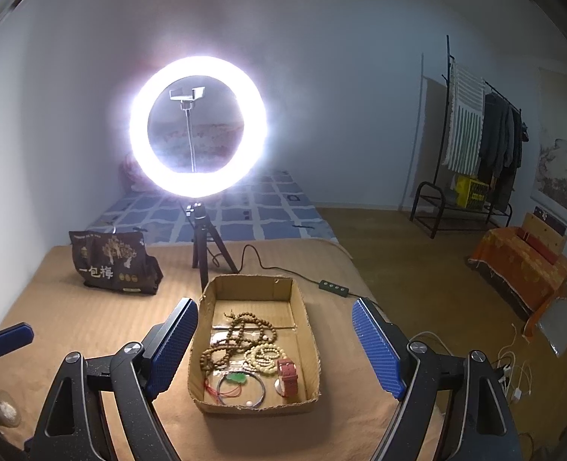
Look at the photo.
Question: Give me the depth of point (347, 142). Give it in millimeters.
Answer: Depth: 1675 mm.

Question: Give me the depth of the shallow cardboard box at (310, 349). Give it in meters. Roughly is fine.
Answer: Close to 0.32 m.

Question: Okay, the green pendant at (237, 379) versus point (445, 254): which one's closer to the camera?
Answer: The green pendant at (237, 379) is the nearer one.

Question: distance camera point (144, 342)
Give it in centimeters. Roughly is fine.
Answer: The camera is 7 cm from point (144, 342).

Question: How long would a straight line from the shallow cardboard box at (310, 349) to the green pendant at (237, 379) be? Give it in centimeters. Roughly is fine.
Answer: Approximately 12 cm.

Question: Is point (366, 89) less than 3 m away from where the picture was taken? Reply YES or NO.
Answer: YES

